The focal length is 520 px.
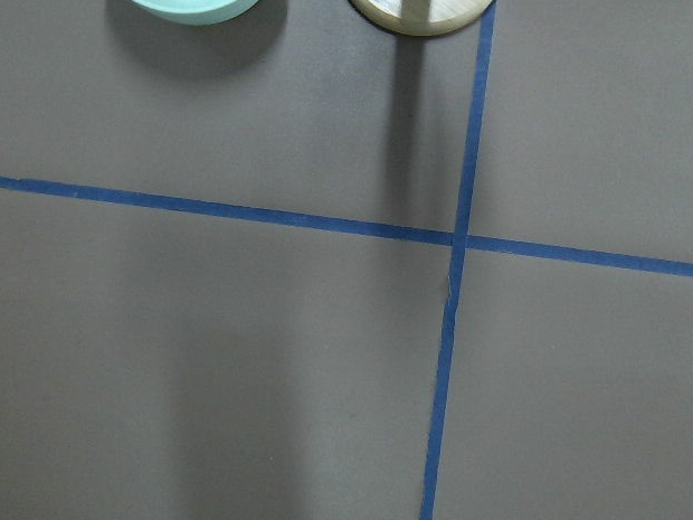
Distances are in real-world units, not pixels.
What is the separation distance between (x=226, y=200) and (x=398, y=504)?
26.0cm

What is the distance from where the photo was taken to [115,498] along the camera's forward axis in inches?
15.01

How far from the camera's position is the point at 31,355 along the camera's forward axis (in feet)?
1.253

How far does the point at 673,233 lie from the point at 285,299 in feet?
0.976

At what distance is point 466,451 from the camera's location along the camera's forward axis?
385 mm

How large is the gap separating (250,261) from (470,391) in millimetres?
191

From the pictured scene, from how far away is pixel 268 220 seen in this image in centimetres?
38.7

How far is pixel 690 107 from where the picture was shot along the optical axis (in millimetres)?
392

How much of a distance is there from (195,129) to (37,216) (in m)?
0.133

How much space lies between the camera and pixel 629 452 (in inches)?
15.23

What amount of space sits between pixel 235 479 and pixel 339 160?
9.80 inches

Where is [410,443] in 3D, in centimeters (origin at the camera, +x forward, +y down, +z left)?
(38.5, 13.7, -4.8)

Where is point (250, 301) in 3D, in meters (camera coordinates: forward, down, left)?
(0.385, 0.031, 0.071)

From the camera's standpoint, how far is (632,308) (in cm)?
38.9

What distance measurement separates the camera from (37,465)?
0.381 metres

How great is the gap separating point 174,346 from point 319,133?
0.191m

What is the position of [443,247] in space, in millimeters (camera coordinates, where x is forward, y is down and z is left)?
(388, -9, -73)

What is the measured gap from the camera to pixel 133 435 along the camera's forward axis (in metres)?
0.382
